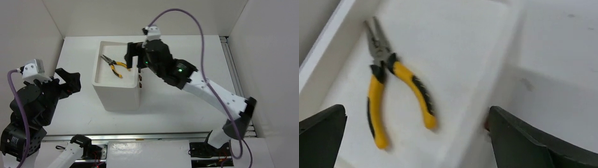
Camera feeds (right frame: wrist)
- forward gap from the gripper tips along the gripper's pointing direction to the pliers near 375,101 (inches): 2.9
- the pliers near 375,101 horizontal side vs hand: left
